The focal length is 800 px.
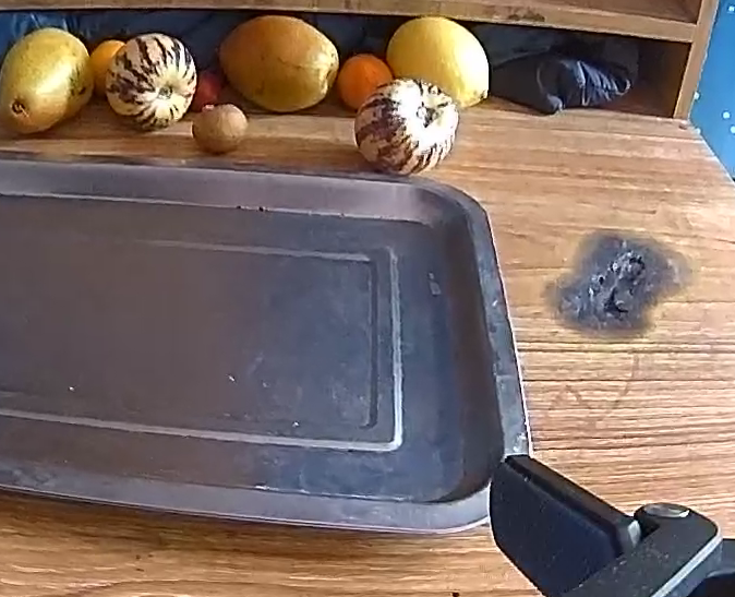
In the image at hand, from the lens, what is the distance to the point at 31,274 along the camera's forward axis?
345 mm

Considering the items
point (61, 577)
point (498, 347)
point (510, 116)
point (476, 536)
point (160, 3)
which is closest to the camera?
point (61, 577)

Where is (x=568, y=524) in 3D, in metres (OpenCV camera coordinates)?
(0.028, 0.031, 0.108)

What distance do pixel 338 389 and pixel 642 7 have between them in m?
0.338

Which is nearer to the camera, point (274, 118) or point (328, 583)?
point (328, 583)

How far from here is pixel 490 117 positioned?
1.612 feet

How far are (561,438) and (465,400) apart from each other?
40mm

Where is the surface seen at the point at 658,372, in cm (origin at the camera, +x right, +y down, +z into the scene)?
(12.5, 3.2, 33.4)

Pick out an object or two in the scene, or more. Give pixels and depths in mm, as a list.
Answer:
- mango (280, 62): 444 mm
- lemon (436, 60): 460 mm
- yellow pear (44, 79): 408 mm
- wooden table (709, 420): 315 mm

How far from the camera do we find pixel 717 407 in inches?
12.60

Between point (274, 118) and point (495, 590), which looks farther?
point (274, 118)

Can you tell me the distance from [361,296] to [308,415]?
71 millimetres

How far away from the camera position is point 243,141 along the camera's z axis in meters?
0.445

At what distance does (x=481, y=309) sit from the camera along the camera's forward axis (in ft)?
1.111

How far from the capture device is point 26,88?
0.403 m

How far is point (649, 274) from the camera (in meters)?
0.384

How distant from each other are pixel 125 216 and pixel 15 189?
66 mm

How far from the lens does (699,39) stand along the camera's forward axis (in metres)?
0.481
